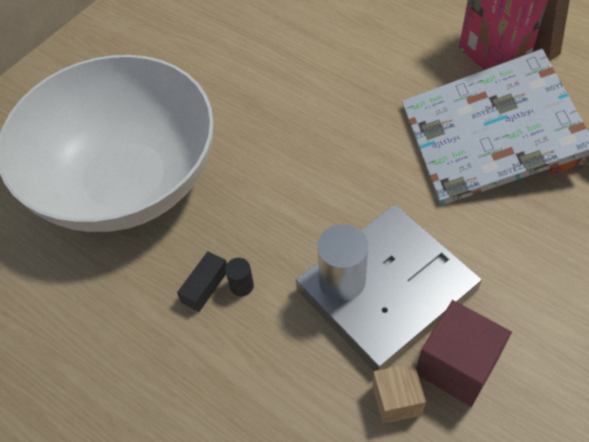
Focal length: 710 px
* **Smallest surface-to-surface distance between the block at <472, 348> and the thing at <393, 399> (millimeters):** 5 mm
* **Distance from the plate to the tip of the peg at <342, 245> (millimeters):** 57 mm
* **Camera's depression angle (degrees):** 57°
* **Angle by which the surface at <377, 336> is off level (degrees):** 0°
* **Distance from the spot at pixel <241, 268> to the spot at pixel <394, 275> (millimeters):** 130 mm
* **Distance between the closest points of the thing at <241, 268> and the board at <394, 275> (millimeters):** 38 mm
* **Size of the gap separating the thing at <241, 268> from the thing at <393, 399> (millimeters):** 134 mm
